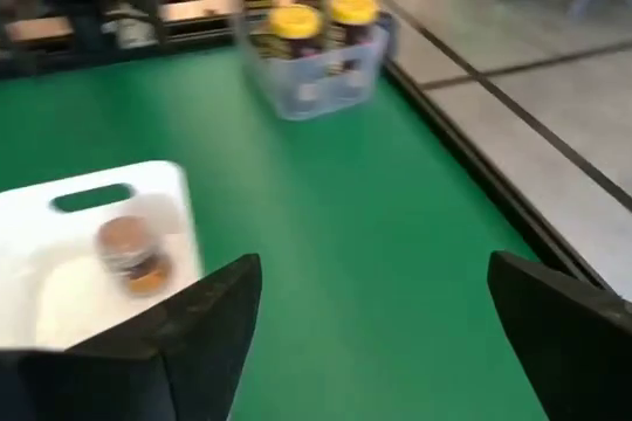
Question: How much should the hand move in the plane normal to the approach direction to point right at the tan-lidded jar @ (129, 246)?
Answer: Left 15.3cm and down 6.1cm

